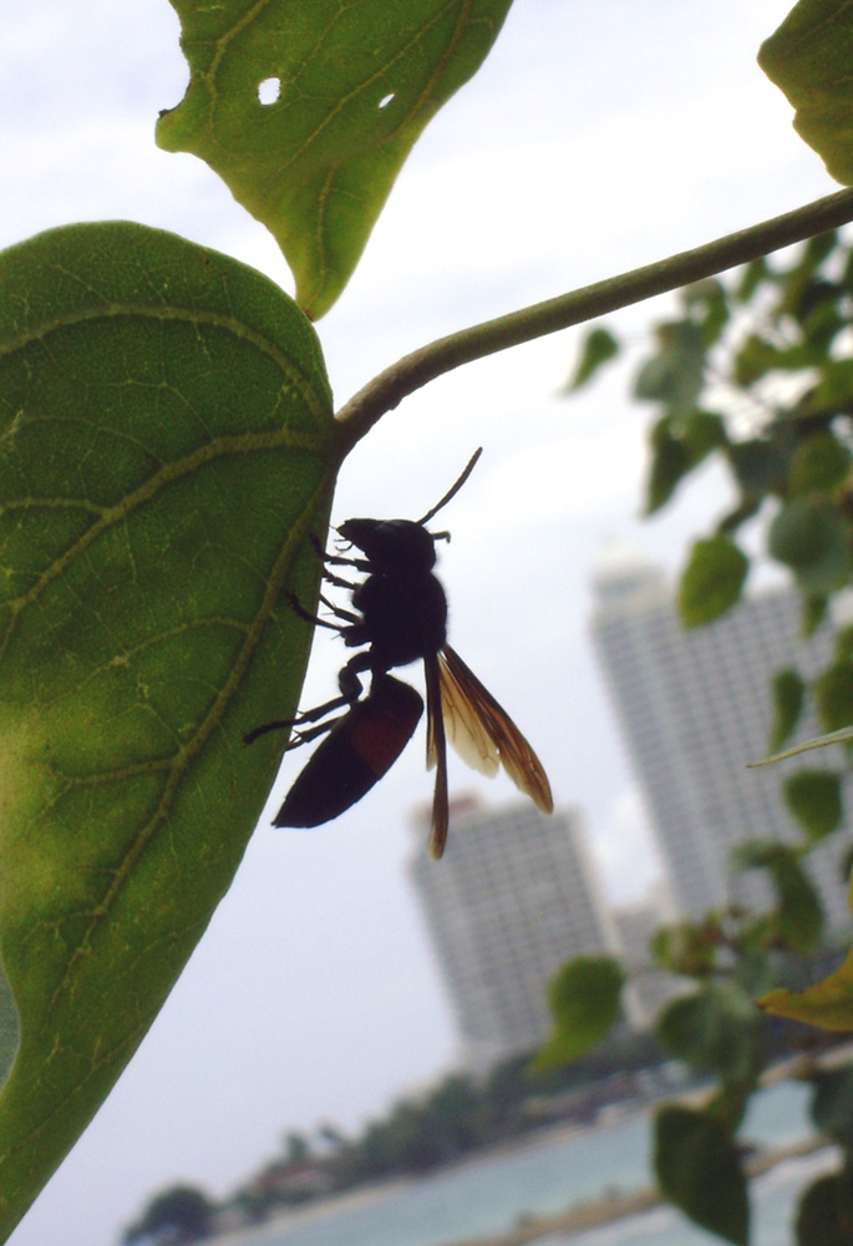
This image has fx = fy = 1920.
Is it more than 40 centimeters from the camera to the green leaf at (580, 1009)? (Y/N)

Y

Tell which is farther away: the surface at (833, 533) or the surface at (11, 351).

The surface at (833, 533).

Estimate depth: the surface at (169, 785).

The surface at (169, 785) sits about 25.4 centimeters away.

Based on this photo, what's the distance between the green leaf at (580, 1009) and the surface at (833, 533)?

My estimate is 18.7 centimeters.

